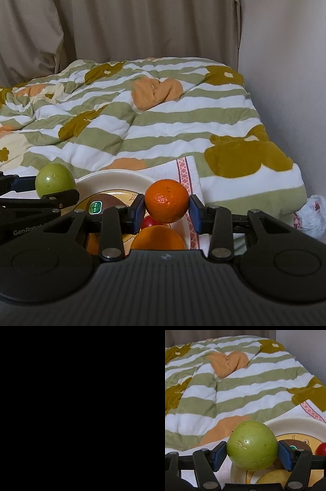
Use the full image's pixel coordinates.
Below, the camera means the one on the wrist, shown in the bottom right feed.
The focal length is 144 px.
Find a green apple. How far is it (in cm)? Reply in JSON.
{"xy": [252, 445], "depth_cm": 12.7}
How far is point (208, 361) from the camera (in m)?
0.64
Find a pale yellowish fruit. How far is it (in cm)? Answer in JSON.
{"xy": [273, 477], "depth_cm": 14.4}
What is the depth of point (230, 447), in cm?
13.3
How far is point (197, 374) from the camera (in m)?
0.58
